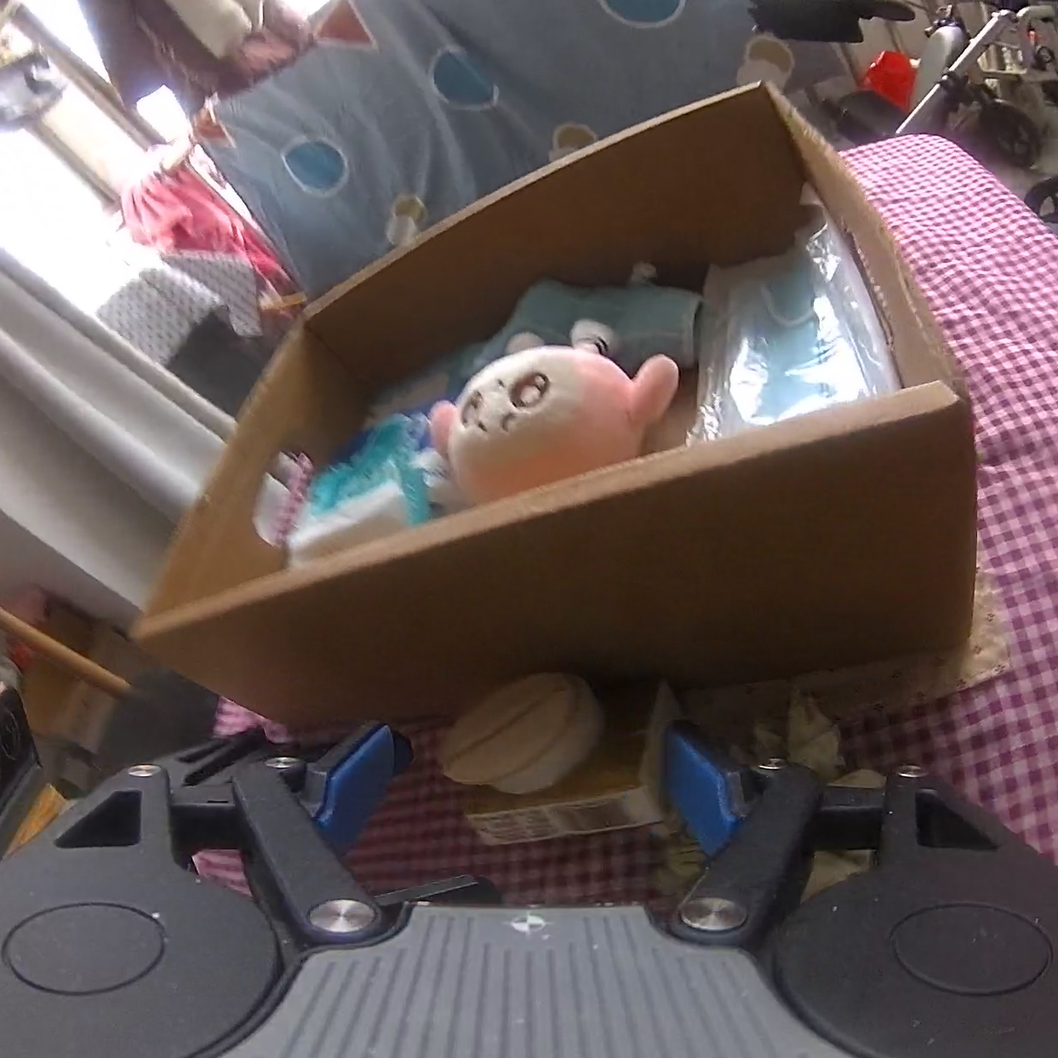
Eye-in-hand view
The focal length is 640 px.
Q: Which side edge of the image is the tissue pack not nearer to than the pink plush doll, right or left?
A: right
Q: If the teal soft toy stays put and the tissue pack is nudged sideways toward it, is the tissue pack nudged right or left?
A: right
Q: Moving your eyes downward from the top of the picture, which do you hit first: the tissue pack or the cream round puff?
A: the tissue pack
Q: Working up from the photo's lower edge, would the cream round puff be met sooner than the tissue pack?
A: yes
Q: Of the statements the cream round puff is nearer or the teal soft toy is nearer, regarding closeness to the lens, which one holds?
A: the cream round puff is nearer
